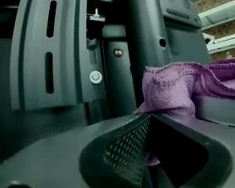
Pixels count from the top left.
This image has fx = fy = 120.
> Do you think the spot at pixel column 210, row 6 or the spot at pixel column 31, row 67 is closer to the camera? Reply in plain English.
The spot at pixel column 31, row 67 is nearer.
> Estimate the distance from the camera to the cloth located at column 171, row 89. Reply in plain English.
I'd say 103 mm.
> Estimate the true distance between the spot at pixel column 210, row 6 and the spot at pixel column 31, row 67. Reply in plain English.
approx 2379 mm
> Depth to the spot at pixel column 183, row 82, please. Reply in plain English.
About 103 mm from the camera.
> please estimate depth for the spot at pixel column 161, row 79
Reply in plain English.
It's 103 mm away.
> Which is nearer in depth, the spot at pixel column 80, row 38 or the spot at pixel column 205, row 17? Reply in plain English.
The spot at pixel column 80, row 38 is nearer the lens.
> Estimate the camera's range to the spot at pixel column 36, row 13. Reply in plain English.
107 mm or so.
